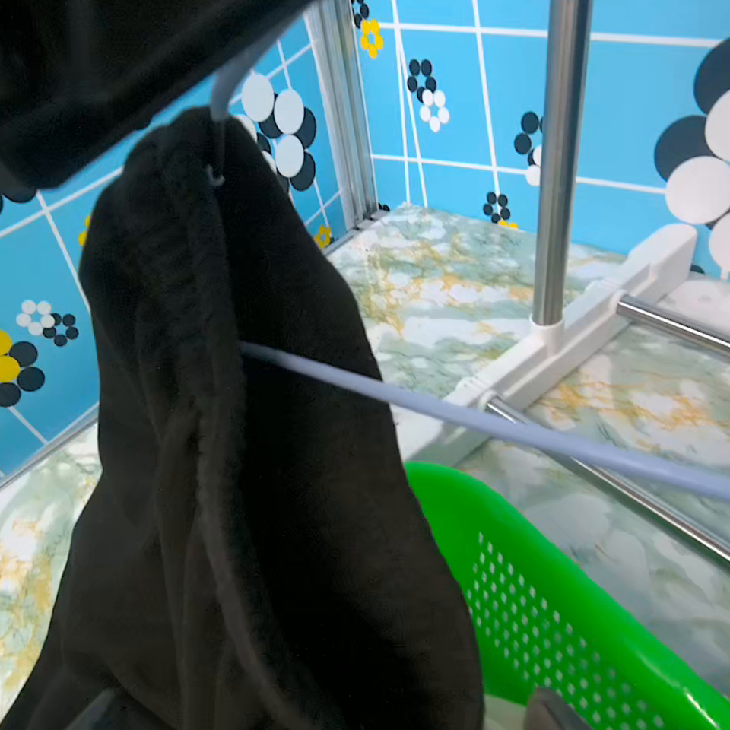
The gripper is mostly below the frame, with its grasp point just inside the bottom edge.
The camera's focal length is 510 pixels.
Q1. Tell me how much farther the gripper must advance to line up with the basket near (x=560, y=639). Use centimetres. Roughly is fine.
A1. 11 cm

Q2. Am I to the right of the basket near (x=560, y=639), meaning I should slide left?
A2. no

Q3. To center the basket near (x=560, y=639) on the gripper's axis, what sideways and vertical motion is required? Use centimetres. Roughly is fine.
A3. right by 12 cm, down by 10 cm

